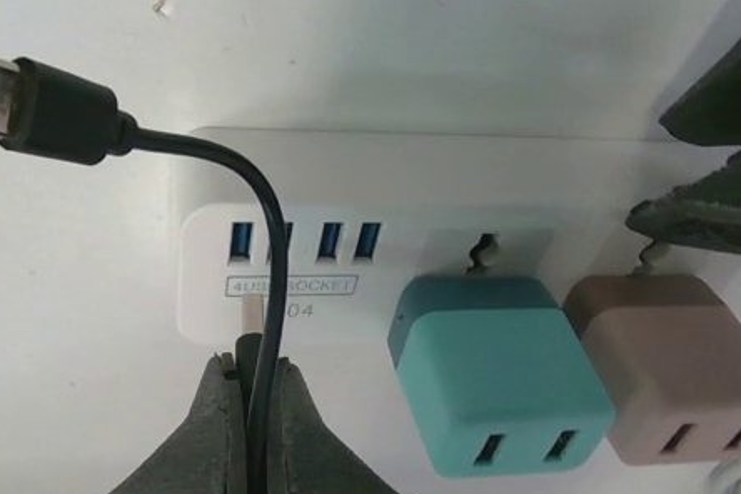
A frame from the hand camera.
Prompt: Horizontally in the camera view, the space between the white power strip and the black plug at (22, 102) lies on which side of the black plug, right or left?
a) left b) right
Response: b

Prompt: In standard image pixel coordinates, would the check x(the black plug) < x(the white power strip) pass?
a) no b) yes
Response: b

Prompt: Suppose the gripper picks items starting from the bottom of the frame and working up. Which of the white power strip or the teal adapter does it pick first?
a) the teal adapter b) the white power strip
Response: a

Prompt: Does the left side of the frame lie nearer to the teal adapter than the right side does?
a) no b) yes
Response: a

Prompt: Mirror this picture across its vertical midline: is the teal adapter now left or right of centre?
a) right b) left
Response: b

